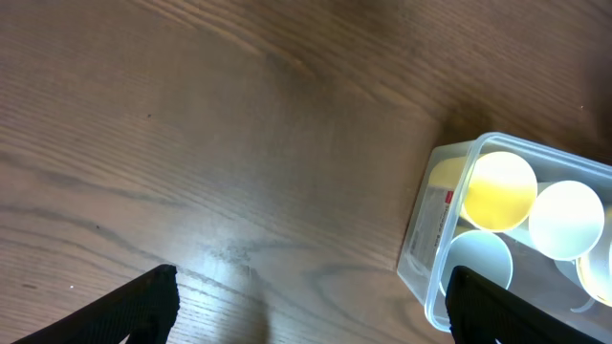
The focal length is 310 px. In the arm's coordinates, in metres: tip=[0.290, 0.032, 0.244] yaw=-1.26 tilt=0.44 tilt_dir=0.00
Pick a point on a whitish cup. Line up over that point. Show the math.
Whitish cup: at (566, 216)
Going straight down, the gripper lands at: (274, 192)
Offset right in the picture: about 0.277 m
Offset up in the picture: about -0.014 m
Picture right, in the arm's axes = (cos(yaw), sin(yaw)) = (cos(-1.26), sin(-1.26)) = (0.306, -0.952)
Picture up, in the arm's axes = (-sin(yaw), cos(yaw)) = (0.952, 0.306)
Move = offset right * picture right + offset up * picture up = 0.277 * (0.306, -0.952) + (-0.014) * (0.952, 0.306) = (0.071, -0.268) m
New position = tip + move = (0.290, 0.032) + (0.071, -0.268) = (0.361, -0.236) m
Distance to move = sqrt(0.071^2 + (-0.268)^2) = 0.277 m
Lined up before moving (within 0.02 m)? 0.277 >= 0.02, so no
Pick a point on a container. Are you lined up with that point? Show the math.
Container: at (540, 285)
Going straight down, the gripper lands at: (274, 192)
Offset right in the picture: about 0.347 m
Offset up in the picture: about -0.124 m
Picture right, in the arm's axes = (cos(yaw), sin(yaw)) = (cos(-1.26), sin(-1.26)) = (0.306, -0.952)
Picture up, in the arm's axes = (-sin(yaw), cos(yaw)) = (0.952, 0.306)
Move = offset right * picture right + offset up * picture up = 0.347 * (0.306, -0.952) + (-0.124) * (0.952, 0.306) = (-0.012, -0.368) m
New position = tip + move = (0.290, 0.032) + (-0.012, -0.368) = (0.278, -0.336) m
Distance to move = sqrt((-0.012)^2 + (-0.368)^2) = 0.368 m
Lined up (within 0.02 m)? 0.368 >= 0.02, so no
